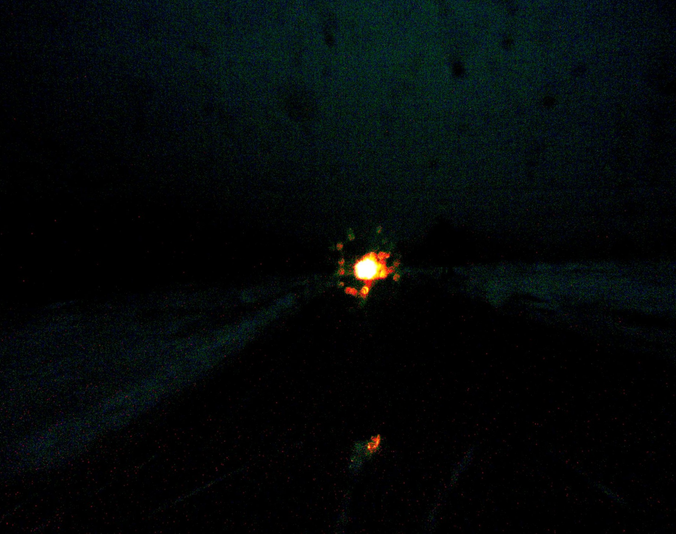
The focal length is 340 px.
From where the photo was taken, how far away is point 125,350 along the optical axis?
32.7 feet

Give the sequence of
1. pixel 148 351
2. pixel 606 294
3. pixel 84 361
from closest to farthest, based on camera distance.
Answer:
pixel 84 361
pixel 148 351
pixel 606 294

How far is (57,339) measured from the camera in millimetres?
13342

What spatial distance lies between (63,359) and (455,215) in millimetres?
26715

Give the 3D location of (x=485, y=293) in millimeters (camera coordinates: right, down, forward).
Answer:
(8730, 1586, 19544)

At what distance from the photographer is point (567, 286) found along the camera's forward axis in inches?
776

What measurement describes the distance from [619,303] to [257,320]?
13.5 meters

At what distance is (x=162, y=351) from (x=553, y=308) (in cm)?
1274

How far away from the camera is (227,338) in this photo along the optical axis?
1042 centimetres

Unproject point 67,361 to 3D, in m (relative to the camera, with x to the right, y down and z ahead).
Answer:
(-6.80, 2.37, 9.11)

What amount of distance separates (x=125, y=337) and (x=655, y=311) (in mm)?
17391

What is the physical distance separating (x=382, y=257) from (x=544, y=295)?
4549 centimetres

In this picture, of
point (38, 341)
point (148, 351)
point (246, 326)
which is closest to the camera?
point (148, 351)

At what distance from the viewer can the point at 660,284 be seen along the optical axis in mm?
17059

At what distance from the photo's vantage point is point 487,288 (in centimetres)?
2205

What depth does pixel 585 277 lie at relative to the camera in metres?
25.3

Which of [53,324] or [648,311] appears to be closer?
[648,311]

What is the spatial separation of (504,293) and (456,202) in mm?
11601

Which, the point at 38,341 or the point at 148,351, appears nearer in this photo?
the point at 148,351

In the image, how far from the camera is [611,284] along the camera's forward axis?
19.0 meters

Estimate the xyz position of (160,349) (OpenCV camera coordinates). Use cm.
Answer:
(-495, 231, 994)

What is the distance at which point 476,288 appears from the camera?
2276 centimetres

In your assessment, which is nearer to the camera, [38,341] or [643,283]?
[38,341]
